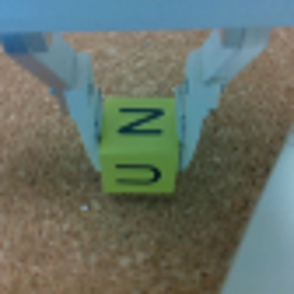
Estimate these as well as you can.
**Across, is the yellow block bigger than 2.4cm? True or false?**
true

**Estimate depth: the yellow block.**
17.4cm

